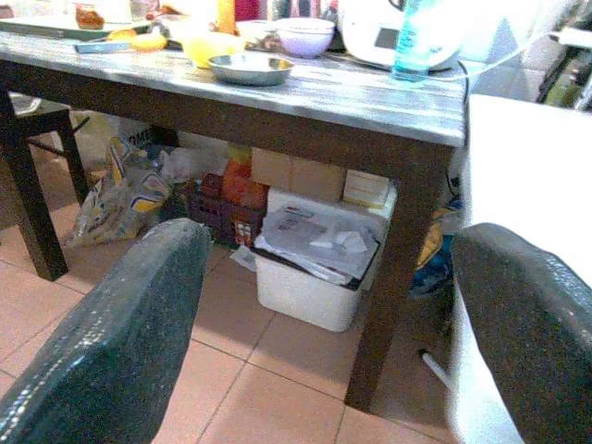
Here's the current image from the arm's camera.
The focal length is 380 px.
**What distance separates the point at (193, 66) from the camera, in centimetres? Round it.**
The estimated depth of the point at (193, 66) from the camera is 74 cm.

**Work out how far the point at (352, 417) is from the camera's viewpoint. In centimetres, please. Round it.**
Seen from the camera, the point at (352, 417) lies at a depth of 91 cm.

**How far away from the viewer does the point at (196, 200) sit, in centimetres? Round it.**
Measured from the camera, the point at (196, 200) is 137 cm away.

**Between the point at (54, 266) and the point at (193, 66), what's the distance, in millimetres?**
The distance of the point at (54, 266) from the point at (193, 66) is about 846 mm.

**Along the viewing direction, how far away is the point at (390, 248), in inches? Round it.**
Relative to the camera, the point at (390, 248) sits at a depth of 26 in.

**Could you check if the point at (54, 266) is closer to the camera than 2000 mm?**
yes

